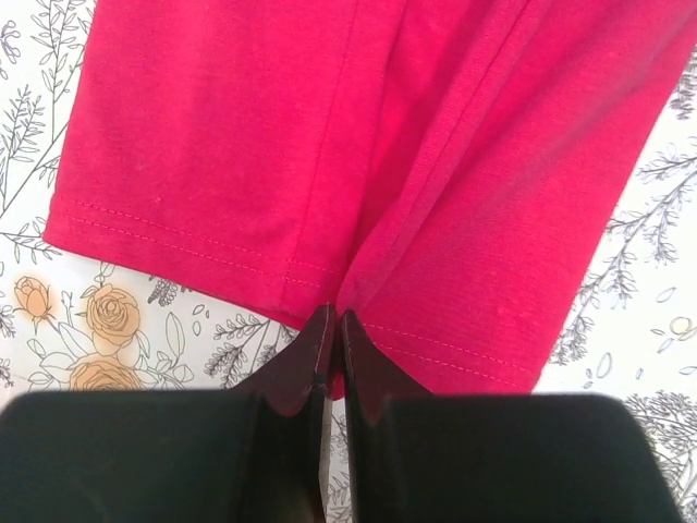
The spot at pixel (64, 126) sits 18 centimetres from the camera.
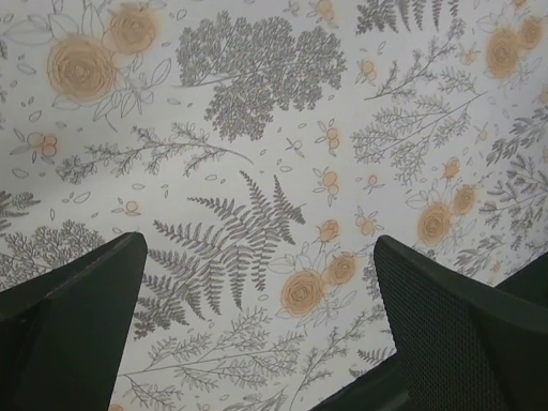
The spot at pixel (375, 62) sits 34 centimetres from the camera.
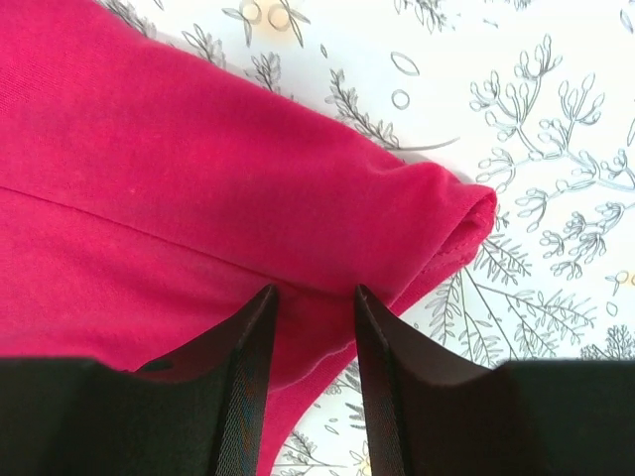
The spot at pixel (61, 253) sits 13 centimetres from the camera.
